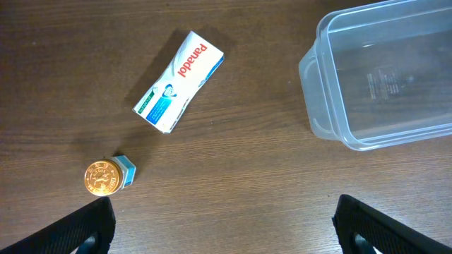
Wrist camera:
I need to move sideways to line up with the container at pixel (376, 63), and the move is 205 millimeters to the right.
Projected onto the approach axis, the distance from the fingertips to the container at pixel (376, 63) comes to 248 millimeters.
